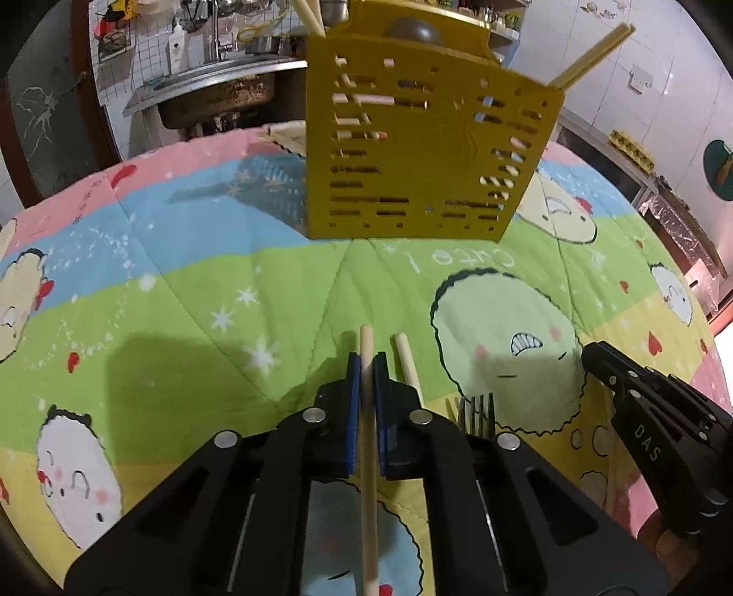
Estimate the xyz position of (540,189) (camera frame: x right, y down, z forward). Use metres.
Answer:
(0.197, -0.117, 0.263)

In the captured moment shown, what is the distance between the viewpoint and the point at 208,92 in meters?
0.639

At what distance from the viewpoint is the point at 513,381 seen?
0.137m

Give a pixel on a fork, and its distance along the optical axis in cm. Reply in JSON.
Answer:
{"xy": [476, 415], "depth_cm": 12.5}

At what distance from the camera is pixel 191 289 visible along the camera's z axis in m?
0.148

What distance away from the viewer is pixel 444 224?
192 millimetres

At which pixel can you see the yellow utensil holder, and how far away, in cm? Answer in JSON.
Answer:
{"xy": [425, 151], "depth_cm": 14.5}

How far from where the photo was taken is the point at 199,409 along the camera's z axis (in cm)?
11.3

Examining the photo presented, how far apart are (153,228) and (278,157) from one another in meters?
0.129

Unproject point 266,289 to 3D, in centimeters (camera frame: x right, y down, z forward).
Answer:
(-5.8, -0.1, 15.6)

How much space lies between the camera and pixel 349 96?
4.50 inches

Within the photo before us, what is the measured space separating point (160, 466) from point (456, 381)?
15.8 centimetres

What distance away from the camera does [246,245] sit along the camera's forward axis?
0.568 ft

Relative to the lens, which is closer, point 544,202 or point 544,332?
point 544,332

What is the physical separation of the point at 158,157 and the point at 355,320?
0.965 feet

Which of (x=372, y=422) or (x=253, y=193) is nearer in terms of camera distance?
(x=372, y=422)

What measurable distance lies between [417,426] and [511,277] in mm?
154

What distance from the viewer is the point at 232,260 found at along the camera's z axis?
0.165m

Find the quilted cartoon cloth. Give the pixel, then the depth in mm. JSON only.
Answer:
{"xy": [183, 298], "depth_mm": 145}

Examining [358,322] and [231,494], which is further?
[358,322]
